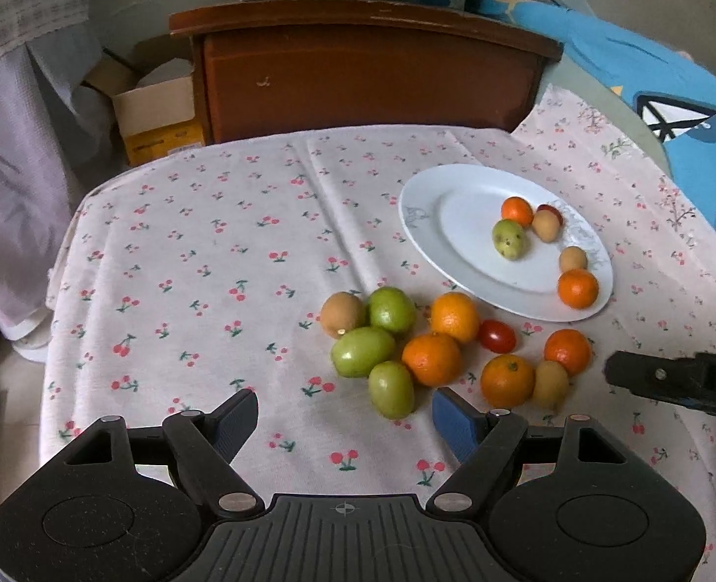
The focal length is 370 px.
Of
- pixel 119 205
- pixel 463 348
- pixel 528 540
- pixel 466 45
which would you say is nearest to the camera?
pixel 528 540

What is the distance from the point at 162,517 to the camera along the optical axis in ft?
0.160

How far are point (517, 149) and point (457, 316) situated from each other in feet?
1.161

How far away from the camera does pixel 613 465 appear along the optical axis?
2.41 inches

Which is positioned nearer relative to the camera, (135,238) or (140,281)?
(140,281)

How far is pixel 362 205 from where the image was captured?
0.315 metres

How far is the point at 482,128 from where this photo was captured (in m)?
0.469

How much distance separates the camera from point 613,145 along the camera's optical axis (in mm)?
342

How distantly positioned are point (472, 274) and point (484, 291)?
0.065ft

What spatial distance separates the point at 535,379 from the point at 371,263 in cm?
13.8

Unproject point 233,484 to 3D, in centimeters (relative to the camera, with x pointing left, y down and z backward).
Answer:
(2.5, 3.9, -6.4)

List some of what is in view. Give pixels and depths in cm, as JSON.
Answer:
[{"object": "table", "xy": [174, 261], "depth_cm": 25.4}]

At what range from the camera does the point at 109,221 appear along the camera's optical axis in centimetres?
28.0

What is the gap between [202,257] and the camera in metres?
0.259

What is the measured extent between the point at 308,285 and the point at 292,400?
0.086 m

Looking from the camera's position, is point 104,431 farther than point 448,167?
No

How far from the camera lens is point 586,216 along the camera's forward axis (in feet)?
1.172

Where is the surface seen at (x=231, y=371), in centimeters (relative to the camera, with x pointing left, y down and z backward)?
(7.2, 4.6, -19.8)
